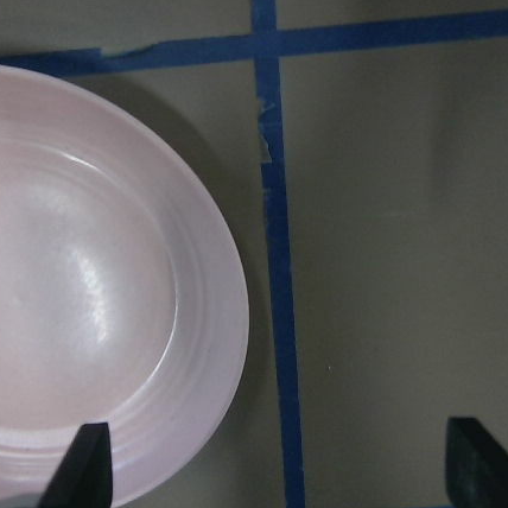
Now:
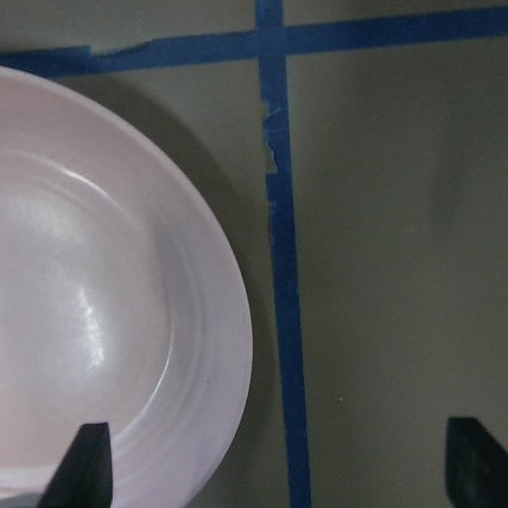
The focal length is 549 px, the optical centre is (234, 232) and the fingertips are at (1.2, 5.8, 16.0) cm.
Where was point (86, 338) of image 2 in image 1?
[97, 313]
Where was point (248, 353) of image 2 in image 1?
[245, 325]
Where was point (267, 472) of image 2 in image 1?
[263, 433]
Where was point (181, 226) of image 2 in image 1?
[184, 210]
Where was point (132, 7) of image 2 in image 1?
[138, 13]
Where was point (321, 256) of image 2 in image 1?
[311, 238]
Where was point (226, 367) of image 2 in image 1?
[225, 338]
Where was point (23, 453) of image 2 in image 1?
[40, 417]
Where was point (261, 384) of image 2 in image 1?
[257, 351]
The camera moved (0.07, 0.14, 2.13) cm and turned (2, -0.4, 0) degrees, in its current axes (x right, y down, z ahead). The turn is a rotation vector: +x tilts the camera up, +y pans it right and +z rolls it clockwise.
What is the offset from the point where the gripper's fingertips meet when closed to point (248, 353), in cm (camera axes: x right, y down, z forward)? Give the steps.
Match in image 1: (245, 325)
Lens distortion: small
Corrected for the turn = (245, 325) rotated by (-2, 0.4, 0) degrees = (249, 345)
Parallax in y = 345 - 353 = -8 px, too small to triangulate
Estimated depth ≈ 20.9 cm
Right of the camera = (x - centre x) × depth / focal length = (248 - 234) × 20.9 / 549 = 0.5 cm
Down from the camera = (y - centre y) × depth / focal length = (353 - 232) × 20.9 / 549 = 4.6 cm
From the fingertips = (right, down, depth) - fingertips = (0.5, 4.6, 20.9) - (1.2, 5.8, 16.0) = (-0.7, -1.2, 4.9) cm
Between the fingers? no
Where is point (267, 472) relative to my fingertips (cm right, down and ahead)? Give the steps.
Match in image 1: (263, 433)
Lens distortion: small
Corrected for the turn = (263, 433) rotated by (-2, 0.4, 0) degrees = (267, 455)
Parallax in y = 455 - 472 = -17 px
Pixels from centre = 455 - 232 = 223 px
Depth = (focal length × move down - pixels from centre × move ahead) / parallax = (549 × 0.14 - 223 × 2.13) / (-17) = (76.86 - 474.99) / (-17) = -398.13 / (-17) = 23.4 cm
Right of the camera = (x - centre x) × depth / focal length = (267 - 234) × 23.4 / 549 = 1.4 cm
Down from the camera = (y - centre y) × depth / focal length = (472 - 232) × 23.4 / 549 = 10.2 cm
From the fingertips = (right, down, depth) - fingertips = (1.4, 10.2, 23.4) - (1.2, 5.8, 16.0) = (0.2, 4.4, 7.4) cm
Between the fingers? no
